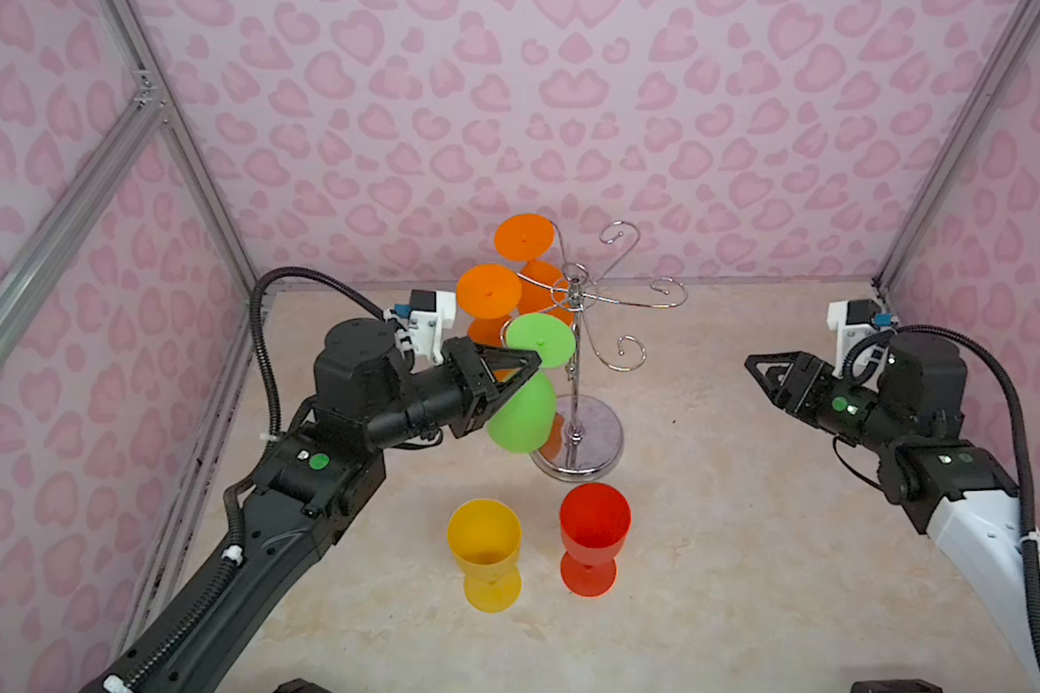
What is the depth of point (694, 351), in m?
1.14
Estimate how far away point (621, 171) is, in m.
1.09
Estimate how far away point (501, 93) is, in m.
0.99
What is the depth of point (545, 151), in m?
1.06
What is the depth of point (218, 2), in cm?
87.7
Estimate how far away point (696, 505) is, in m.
0.95
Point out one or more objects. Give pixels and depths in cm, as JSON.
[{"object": "red plastic wine glass", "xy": [594, 520], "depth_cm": 76.4}, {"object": "yellow plastic wine glass", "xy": [482, 533], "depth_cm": 80.4}, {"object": "chrome wine glass rack", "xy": [585, 440], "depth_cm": 104.2}, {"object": "diagonal aluminium frame bar", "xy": [15, 303], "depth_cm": 67.2}]
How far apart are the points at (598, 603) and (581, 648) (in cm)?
6.1
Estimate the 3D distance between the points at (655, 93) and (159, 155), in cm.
74.0
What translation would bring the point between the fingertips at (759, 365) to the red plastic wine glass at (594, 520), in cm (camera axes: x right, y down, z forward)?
-20.0, 17.8, -2.9
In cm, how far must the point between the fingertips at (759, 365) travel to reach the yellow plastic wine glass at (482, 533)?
39.0
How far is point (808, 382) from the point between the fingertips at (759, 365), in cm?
10.7
